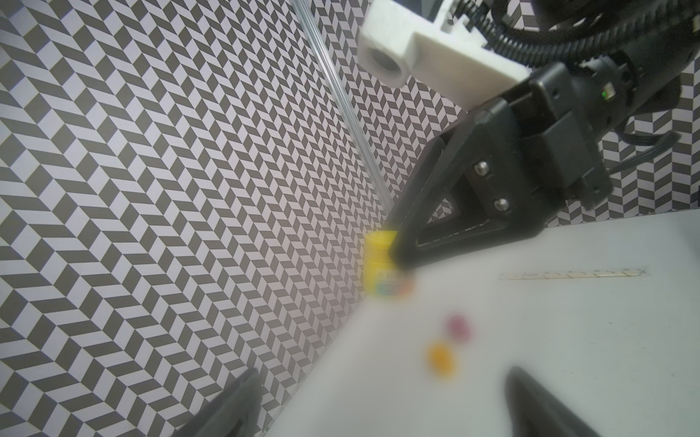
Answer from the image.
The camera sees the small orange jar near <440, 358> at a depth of 39.4 centimetres.
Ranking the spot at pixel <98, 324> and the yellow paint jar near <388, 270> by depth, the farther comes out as the spot at pixel <98, 324>.
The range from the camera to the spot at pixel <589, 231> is 52.0 centimetres.
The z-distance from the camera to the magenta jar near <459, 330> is 42.8 centimetres.
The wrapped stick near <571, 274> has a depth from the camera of 45.1 centimetres.
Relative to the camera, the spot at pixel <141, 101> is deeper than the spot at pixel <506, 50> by 27.2 centimetres.
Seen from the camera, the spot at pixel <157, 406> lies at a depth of 38.1 centimetres.
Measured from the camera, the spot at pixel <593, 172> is 11.3 centimetres away.
